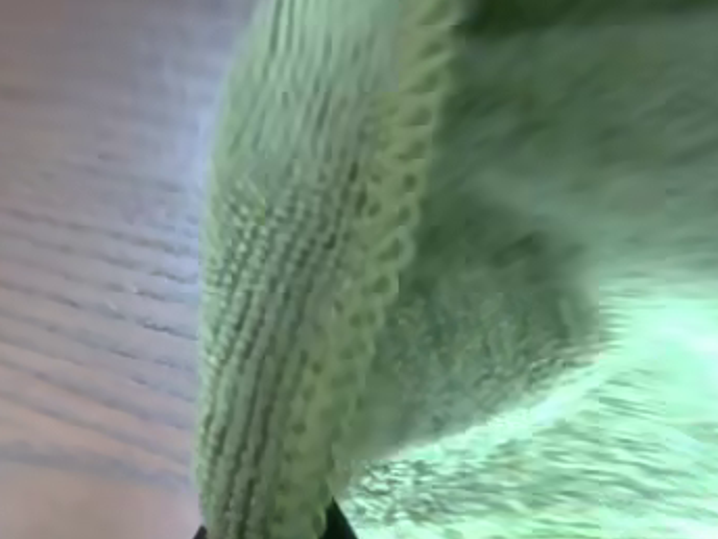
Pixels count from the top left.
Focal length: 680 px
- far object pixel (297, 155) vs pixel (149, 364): pixel (149, 364)
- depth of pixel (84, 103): 10.6 cm
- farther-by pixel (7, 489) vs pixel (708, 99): 7.6 cm
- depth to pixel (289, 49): 9.7 cm
